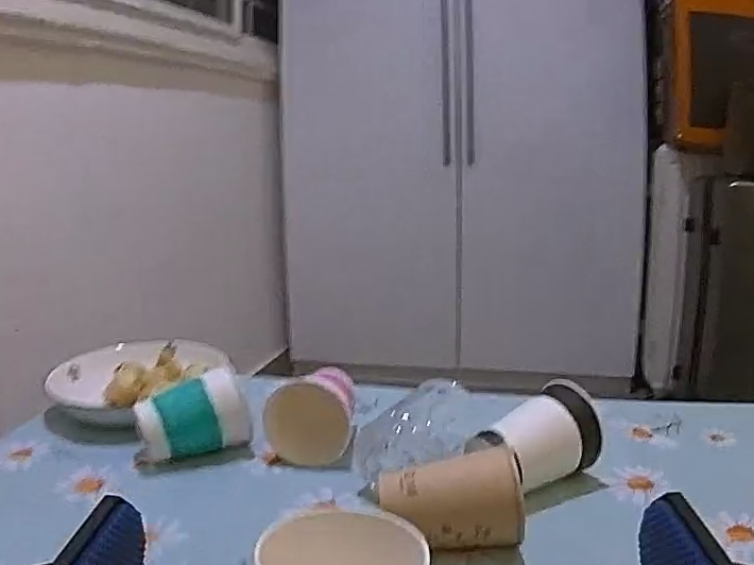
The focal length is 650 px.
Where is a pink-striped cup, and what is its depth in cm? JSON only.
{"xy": [308, 421], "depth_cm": 53.3}
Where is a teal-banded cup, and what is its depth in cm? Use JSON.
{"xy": [194, 421], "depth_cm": 52.9}
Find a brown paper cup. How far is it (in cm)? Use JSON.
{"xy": [455, 495], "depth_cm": 39.6}
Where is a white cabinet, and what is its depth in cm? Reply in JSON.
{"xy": [460, 49], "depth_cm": 163.1}
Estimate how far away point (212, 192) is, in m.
1.515
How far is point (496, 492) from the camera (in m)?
0.392
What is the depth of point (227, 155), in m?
1.580
